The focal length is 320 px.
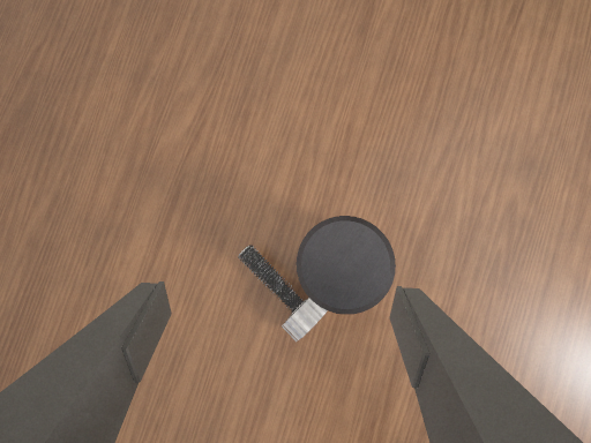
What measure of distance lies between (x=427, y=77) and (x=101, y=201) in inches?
15.43

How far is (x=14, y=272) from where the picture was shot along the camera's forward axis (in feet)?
1.24

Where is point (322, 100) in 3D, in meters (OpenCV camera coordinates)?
(0.030, -0.133, 0.352)

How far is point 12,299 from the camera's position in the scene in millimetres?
375

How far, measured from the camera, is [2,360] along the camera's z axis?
368 mm

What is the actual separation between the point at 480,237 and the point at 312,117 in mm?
213

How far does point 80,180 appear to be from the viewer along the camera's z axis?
38.0 cm

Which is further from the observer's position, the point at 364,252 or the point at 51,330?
the point at 51,330

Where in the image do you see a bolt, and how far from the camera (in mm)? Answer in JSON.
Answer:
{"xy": [285, 293], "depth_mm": 304}

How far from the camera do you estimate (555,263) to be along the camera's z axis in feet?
1.00

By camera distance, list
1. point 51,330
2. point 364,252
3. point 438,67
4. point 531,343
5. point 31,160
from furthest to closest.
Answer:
1. point 31,160
2. point 51,330
3. point 438,67
4. point 531,343
5. point 364,252

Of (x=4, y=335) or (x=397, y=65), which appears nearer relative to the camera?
(x=397, y=65)

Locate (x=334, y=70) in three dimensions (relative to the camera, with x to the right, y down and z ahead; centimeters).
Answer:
(4.3, -16.7, 35.4)

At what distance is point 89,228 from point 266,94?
0.26 m

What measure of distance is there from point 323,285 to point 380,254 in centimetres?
4.2

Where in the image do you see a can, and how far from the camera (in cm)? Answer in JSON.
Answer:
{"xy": [345, 264], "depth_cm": 21.0}

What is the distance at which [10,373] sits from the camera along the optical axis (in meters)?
0.36

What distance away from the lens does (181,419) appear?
1.097 feet

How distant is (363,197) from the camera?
0.34m
